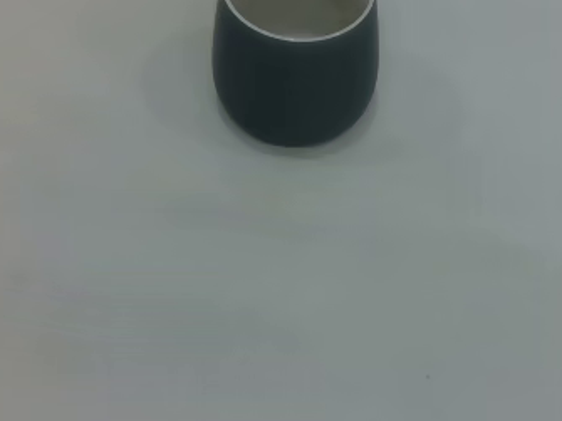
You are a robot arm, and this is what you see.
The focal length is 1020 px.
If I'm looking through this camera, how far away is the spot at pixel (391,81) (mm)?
around 608 mm
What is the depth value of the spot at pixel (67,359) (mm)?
around 507 mm
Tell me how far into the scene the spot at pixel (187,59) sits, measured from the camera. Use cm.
around 61.6 cm
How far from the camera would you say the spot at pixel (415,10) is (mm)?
around 639 mm
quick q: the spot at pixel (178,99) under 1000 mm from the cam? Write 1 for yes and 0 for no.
1
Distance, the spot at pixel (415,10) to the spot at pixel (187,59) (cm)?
around 14.6 cm
